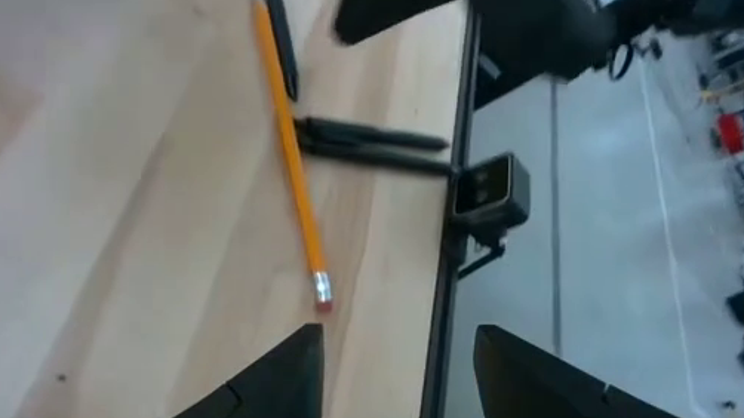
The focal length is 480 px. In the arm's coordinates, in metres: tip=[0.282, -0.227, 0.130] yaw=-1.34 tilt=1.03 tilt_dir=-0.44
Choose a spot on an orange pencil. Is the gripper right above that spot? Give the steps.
Orange pencil: pixel (263, 21)
Where the gripper would land: (161, 391)
Error right in the image ~ 0.022 m
Error up in the image ~ 0.210 m
Image right, in the arm's axes = (cos(yaw), sin(yaw)) = (cos(-1.34), sin(-1.34)) = (0.229, -0.973)
Image up, in the arm's axes = (-sin(yaw), cos(yaw)) = (0.973, 0.229)
Move = error right * image right + error up * image up = 0.022 * (0.229, -0.973) + 0.210 * (0.973, 0.229) = (0.209, 0.027) m
Target = tip + move = (0.282, -0.227) + (0.209, 0.027) = (0.491, -0.200) m
Length of the move = sqrt(0.209**2 + 0.027**2) = 0.211 m
Lined up (within 0.02 m)? 0.211 >= 0.02, so no
